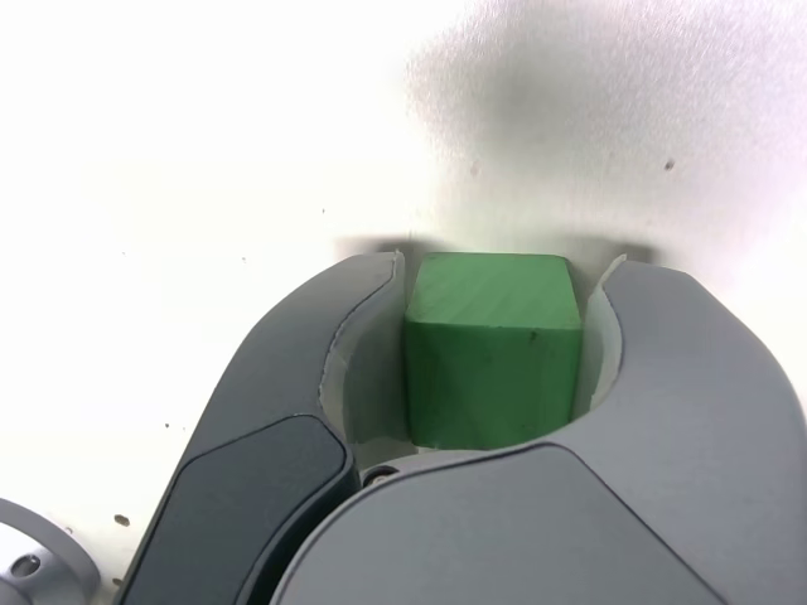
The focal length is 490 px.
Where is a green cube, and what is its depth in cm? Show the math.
Position in the image: (492, 324)
Edge pixels: (405, 351), (579, 351)
Apparent span = 579 - 405 = 174 px
Physical span: about 3.9 cm
Distance from the camera = focal length * physical span / apparent span = 490 * 3.9 / 174 = 11.0 cm
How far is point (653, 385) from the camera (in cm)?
6.9
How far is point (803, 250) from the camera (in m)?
0.127
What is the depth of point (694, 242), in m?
0.131
